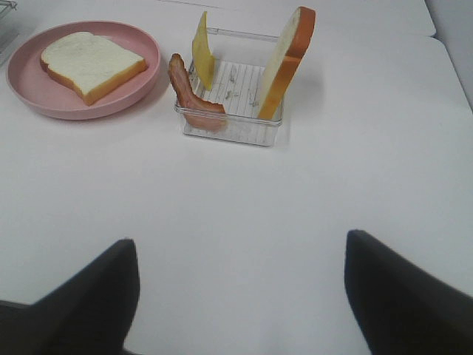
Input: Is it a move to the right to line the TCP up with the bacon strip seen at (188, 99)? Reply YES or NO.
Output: NO
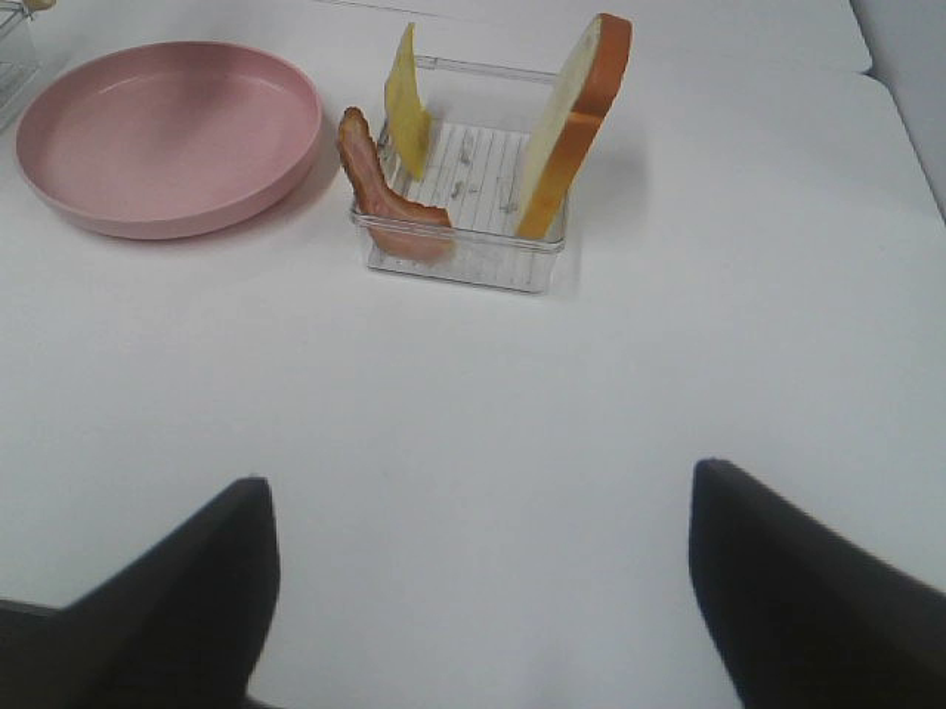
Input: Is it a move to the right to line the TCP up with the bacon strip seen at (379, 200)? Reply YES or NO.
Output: NO
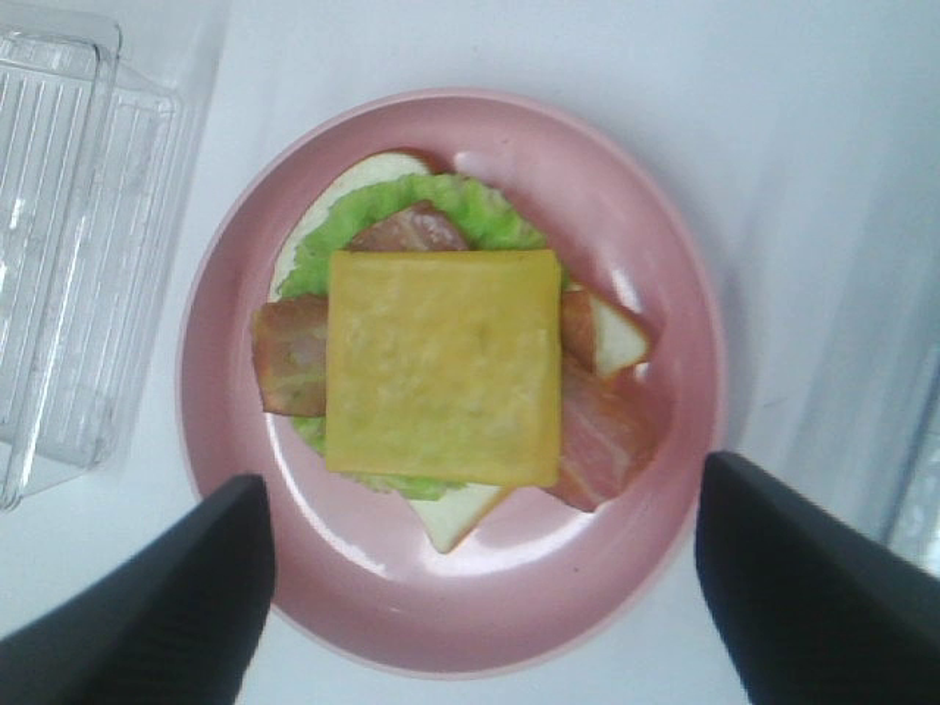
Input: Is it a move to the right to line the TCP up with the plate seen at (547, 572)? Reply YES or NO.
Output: YES
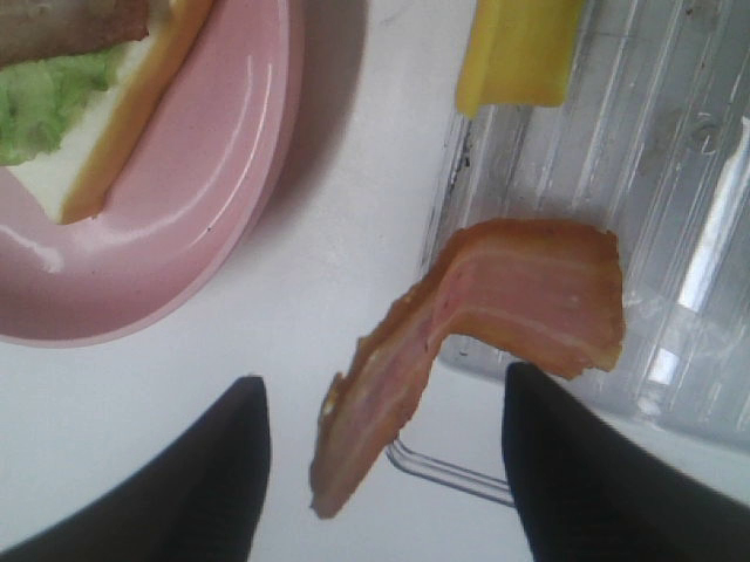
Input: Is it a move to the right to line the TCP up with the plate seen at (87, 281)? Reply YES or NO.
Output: NO
